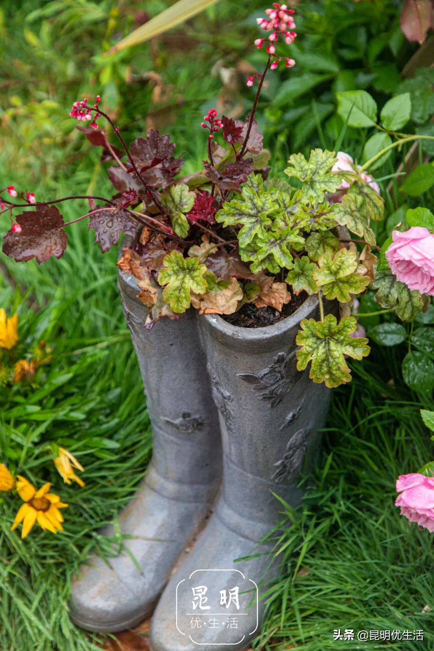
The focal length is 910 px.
nearer item, the yellow daisy flower at (37, 508) vs point (309, 197)	point (309, 197)
depth to the planter made from boot at (164, 478)	104.9 cm
distance between point (185, 361) and the planter made from boot at (164, 478)	19.4 cm
distance from camera to point (185, 361)	91.7 cm
range point (349, 453) to the yellow daisy flower at (37, 508)	35.9 cm
viewer distance to point (349, 453)	106.2 cm
depth at point (124, 432)	111.1 cm
